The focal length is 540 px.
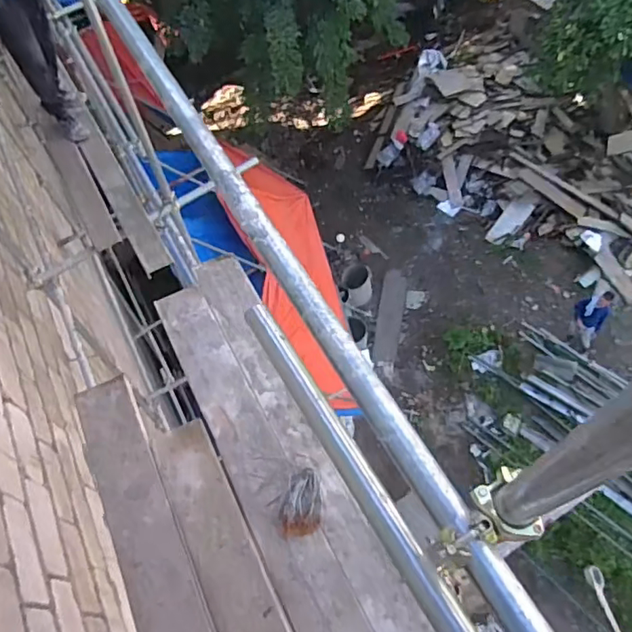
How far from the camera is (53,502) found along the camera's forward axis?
229.4cm

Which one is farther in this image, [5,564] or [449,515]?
[5,564]

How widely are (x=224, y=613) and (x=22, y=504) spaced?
4.064 feet

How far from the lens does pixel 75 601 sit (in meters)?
2.06

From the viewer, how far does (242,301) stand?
1700mm

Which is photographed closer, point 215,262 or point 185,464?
point 185,464

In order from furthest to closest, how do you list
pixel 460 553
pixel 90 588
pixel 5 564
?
pixel 90 588
pixel 5 564
pixel 460 553

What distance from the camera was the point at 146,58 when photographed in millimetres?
1055

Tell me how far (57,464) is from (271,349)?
206.9 cm

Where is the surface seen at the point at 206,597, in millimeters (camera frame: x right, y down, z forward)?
(-245, 629, 1207)

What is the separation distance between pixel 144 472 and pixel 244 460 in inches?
10.56

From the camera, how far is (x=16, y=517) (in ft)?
6.32

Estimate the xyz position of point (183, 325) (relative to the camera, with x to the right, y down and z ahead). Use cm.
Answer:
(-39.6, 2.7, 161.0)

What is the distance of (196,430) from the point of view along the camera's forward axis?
140.6 centimetres

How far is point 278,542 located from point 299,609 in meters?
0.15

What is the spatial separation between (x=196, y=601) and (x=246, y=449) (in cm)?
35.7

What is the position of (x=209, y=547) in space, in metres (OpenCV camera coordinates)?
(-0.249, 0.543, 1.265)

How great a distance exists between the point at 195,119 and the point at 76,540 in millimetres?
2071

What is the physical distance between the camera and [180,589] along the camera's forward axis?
1.22m

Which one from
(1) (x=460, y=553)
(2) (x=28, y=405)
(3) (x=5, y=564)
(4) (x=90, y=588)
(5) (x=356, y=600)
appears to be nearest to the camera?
(1) (x=460, y=553)

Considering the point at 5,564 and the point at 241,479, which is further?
the point at 5,564

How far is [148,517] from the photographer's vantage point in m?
1.33

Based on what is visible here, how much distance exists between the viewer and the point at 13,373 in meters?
2.55
